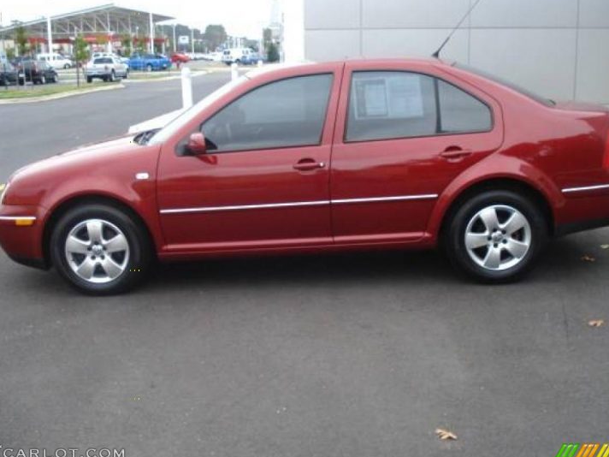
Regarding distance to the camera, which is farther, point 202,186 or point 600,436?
point 202,186

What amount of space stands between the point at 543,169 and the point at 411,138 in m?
0.96

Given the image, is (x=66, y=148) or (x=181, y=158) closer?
(x=181, y=158)

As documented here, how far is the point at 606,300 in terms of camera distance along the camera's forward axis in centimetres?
540

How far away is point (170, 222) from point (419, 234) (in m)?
1.79

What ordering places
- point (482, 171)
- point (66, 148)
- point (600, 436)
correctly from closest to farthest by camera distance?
point (600, 436) < point (482, 171) < point (66, 148)

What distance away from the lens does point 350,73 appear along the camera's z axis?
18.8 ft

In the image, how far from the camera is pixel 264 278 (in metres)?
6.09

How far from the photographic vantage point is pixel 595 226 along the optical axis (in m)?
5.76

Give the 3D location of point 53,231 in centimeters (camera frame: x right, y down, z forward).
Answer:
(-183, 2, 572)

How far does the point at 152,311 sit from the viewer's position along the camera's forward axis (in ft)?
17.7

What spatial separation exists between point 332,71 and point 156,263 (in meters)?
2.06

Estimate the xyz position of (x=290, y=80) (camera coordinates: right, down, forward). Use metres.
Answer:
(-0.10, -1.08, 5.74)

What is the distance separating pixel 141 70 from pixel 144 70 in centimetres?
78

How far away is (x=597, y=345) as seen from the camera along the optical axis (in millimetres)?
4622

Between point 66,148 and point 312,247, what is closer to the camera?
point 312,247

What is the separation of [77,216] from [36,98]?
91.0ft

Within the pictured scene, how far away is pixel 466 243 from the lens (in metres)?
5.62

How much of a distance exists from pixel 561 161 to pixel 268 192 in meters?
2.10

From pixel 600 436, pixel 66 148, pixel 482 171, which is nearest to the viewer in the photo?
pixel 600 436

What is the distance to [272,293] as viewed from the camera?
574 cm

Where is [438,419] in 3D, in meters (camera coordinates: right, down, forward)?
(0.64, 0.92, 3.79)

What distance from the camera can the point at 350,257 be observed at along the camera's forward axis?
6.61m
